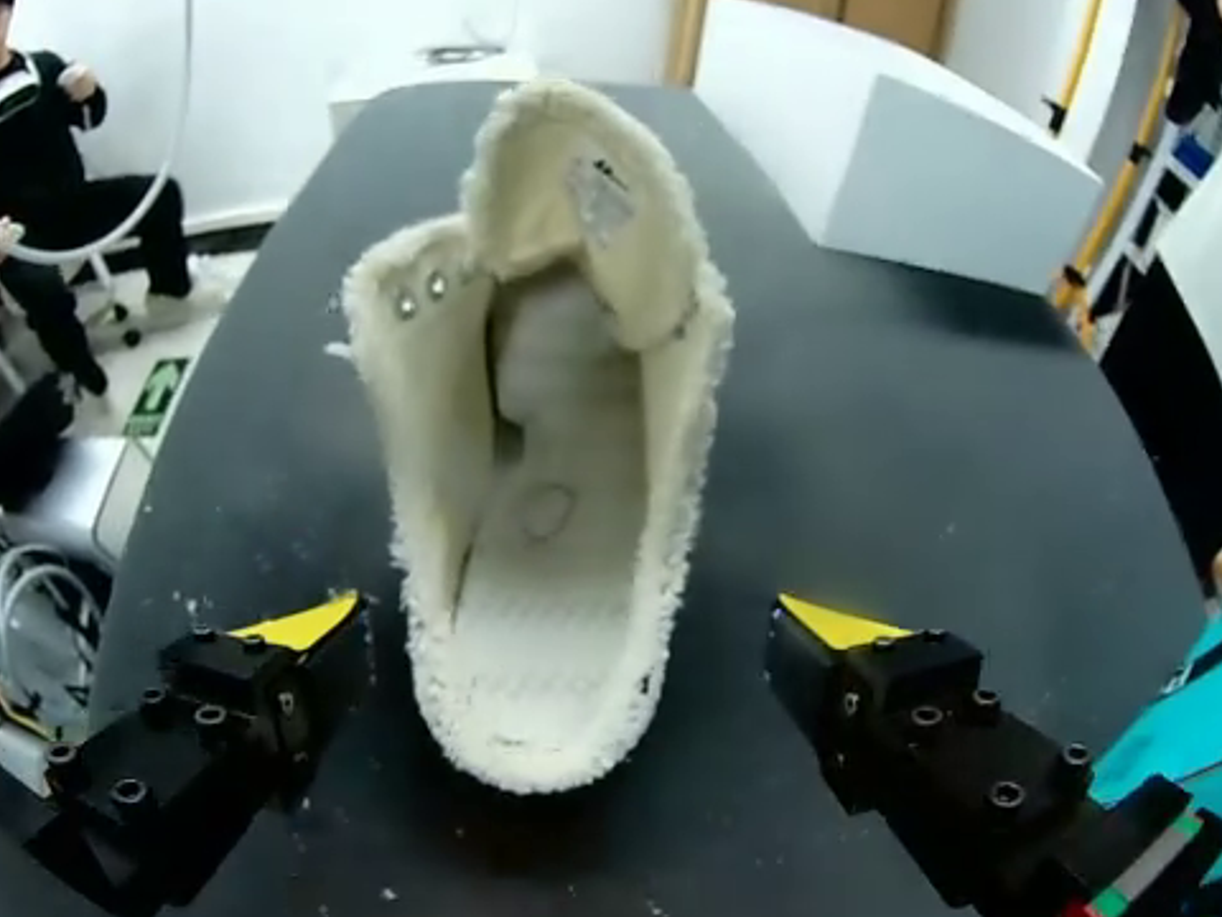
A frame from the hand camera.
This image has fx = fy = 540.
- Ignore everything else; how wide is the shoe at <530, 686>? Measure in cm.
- 8.4 cm
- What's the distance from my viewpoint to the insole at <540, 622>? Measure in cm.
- 16.2 cm
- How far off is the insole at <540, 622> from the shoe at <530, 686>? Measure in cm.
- 2.1 cm
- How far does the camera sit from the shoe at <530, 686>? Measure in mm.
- 149 mm
